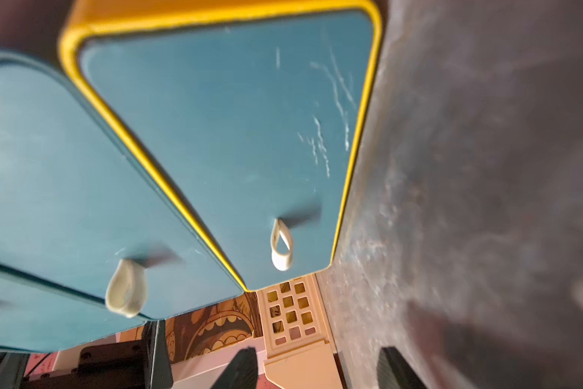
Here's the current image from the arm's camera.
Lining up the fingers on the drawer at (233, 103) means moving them 2.2 centimetres left and 8.3 centimetres up.
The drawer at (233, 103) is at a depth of 6.8 centimetres.
